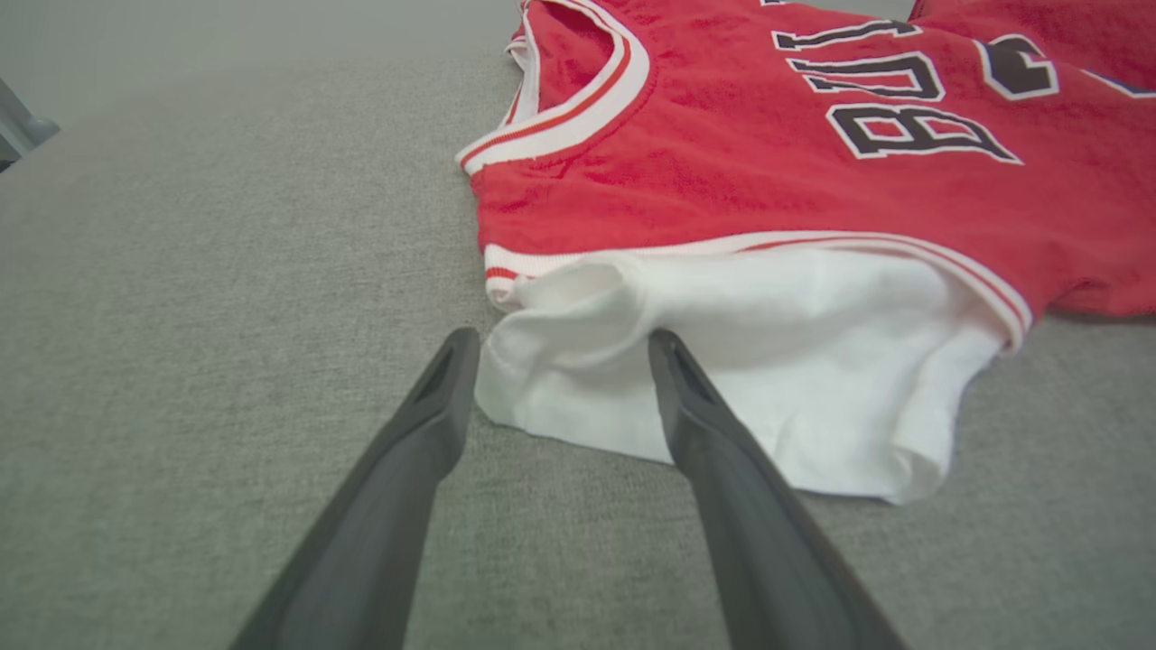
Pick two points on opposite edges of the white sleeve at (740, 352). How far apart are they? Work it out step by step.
Real size ~ 11.4 cm
Endpoints: (513, 311), (962, 393)
Size in pixels = sqrt((962 - 513)**2 + (393 - 311)**2) = 456 px
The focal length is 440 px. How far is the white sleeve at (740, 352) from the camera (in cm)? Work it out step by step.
Depth = focal length * real size / size in pixels = 440 * 11.4 / 456 = 11.0 cm
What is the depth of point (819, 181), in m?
0.16
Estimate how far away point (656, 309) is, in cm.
10.0
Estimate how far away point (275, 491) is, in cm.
10.9
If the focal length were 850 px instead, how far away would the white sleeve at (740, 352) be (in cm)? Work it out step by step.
Depth = focal length * real size / size in pixels = 850 * 11.4 / 456 = 21.2 cm
